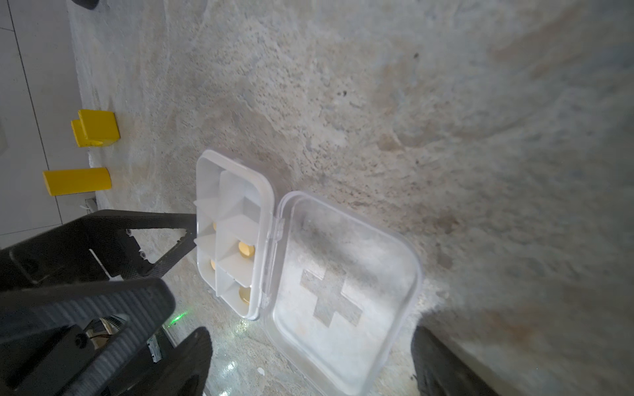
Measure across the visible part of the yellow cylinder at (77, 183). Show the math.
Actual size ≈ 3.1 cm
Edge pixels: (76, 169), (78, 193)
Size in pixels = √((78 - 76)² + (193 - 169)²) = 24 px
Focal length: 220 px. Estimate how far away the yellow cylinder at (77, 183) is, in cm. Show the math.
Depth = focal length · actual size / size in pixels = 220 · 3.1 / 24 = 28.4 cm
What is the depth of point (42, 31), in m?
0.327
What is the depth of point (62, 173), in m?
0.294
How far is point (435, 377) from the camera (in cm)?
7.8
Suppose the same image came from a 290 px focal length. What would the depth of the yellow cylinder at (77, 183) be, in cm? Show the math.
Depth = focal length · actual size / size in pixels = 290 · 3.1 / 24 = 37.5 cm
